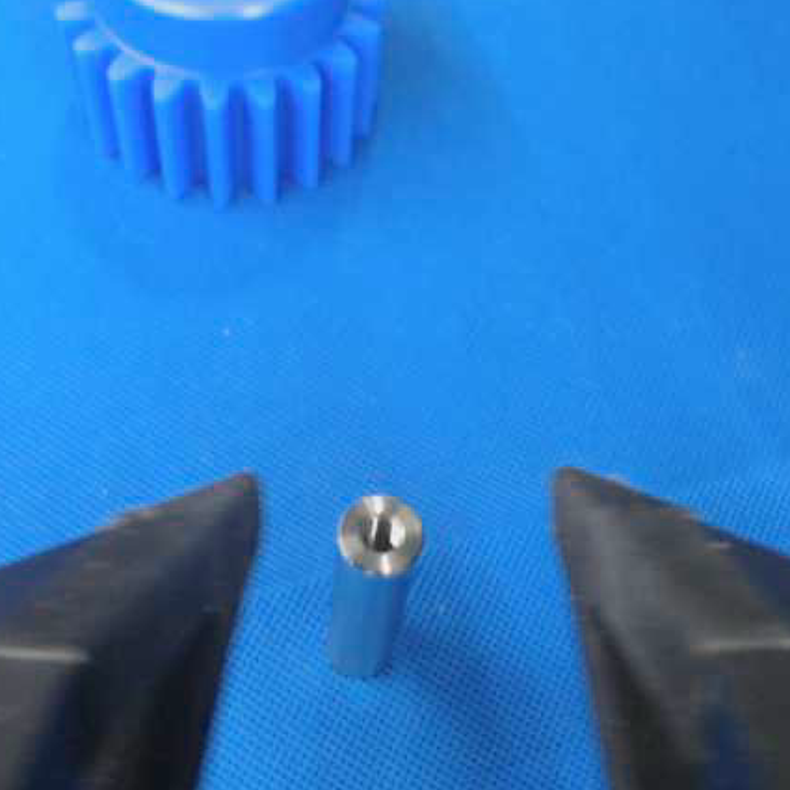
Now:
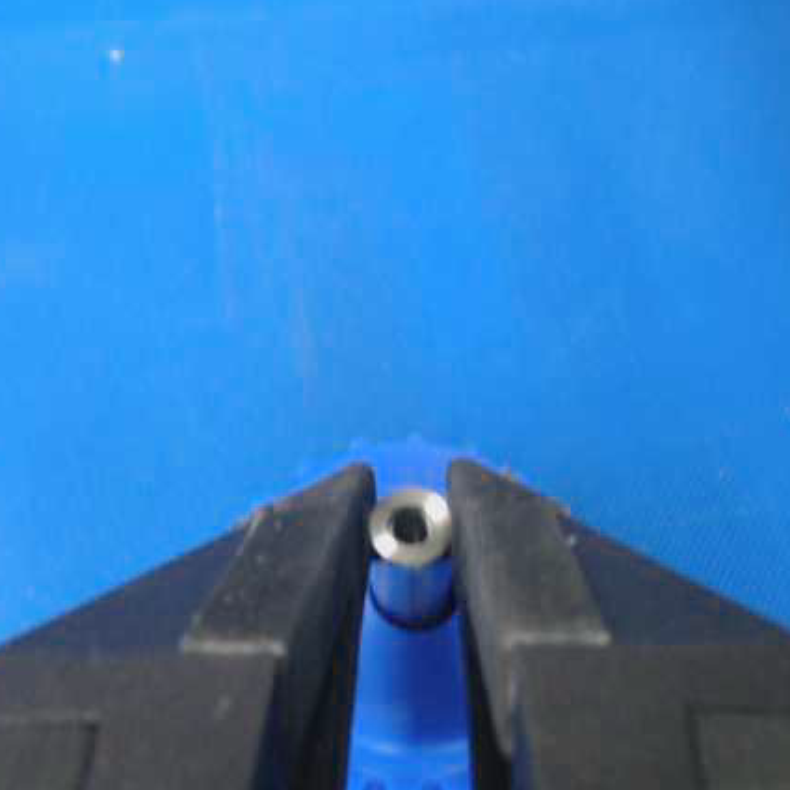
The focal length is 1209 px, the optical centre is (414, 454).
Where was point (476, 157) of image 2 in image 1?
out of view
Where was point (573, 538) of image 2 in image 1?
on the gripper
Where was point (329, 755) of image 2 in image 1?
on the gripper
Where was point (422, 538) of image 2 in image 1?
moved
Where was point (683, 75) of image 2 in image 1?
out of view
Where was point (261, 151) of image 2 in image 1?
out of view
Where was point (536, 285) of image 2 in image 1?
out of view
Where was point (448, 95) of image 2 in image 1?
out of view
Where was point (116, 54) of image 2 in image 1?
out of view
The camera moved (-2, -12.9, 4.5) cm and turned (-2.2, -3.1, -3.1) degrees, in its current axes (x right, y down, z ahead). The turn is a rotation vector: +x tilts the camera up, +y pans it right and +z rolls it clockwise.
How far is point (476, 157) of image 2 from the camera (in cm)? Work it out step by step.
Same point in image 1: out of view, so can't triangulate
Depth ≈ 26.8 cm
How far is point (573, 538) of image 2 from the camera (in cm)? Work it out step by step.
Same point in image 1: it moves with the camera, so can't triangulate
Depth ≈ 11.9 cm
